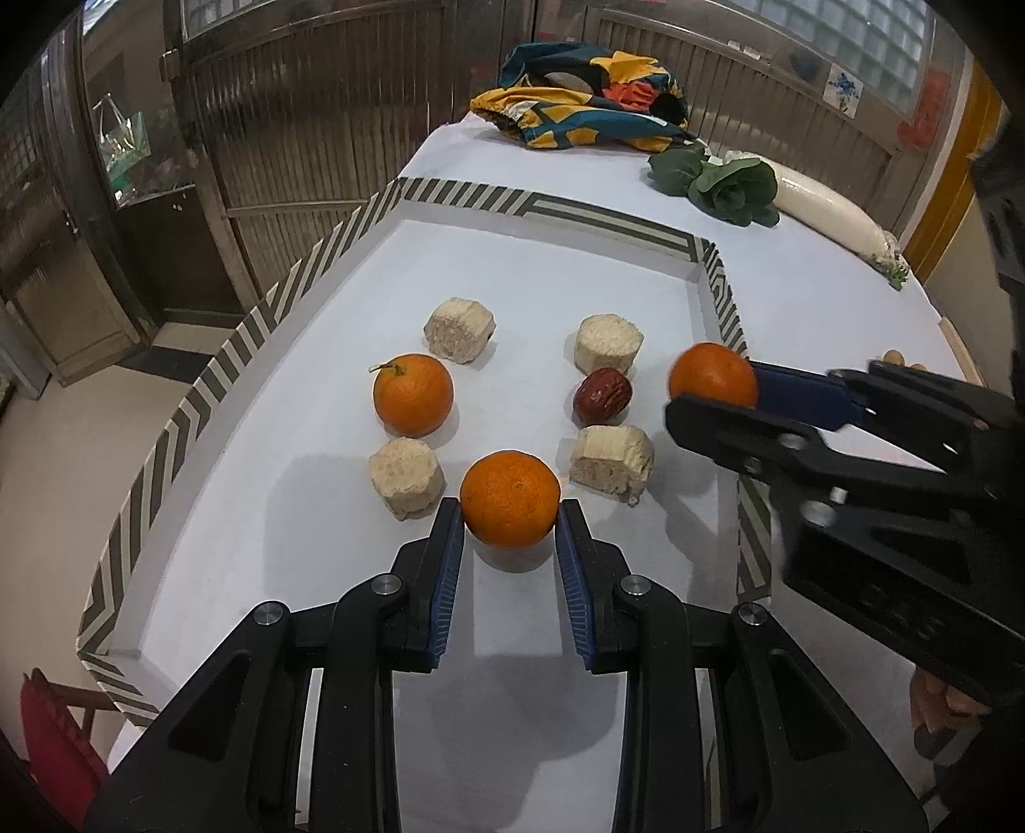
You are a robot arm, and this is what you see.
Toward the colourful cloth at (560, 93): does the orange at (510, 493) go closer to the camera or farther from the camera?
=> farther
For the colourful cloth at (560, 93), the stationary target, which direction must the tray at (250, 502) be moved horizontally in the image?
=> right
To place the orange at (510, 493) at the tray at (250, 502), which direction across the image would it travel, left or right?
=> left
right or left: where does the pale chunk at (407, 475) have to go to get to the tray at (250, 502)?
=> left
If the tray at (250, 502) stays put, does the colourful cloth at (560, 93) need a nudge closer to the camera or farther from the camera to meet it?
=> closer
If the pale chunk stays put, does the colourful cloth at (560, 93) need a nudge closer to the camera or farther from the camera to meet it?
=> closer
